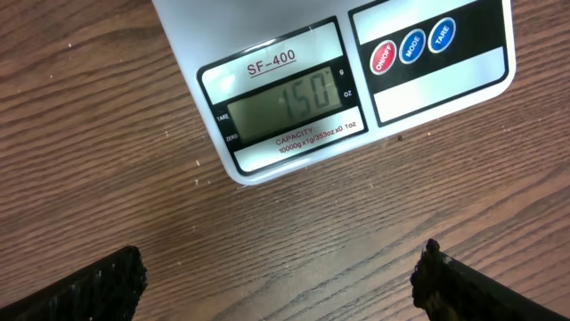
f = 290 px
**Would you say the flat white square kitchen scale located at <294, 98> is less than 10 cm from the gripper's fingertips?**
Yes.

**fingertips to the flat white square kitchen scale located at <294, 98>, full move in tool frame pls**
Right 0.4 cm, then up 3.8 cm, then forward 6.6 cm.

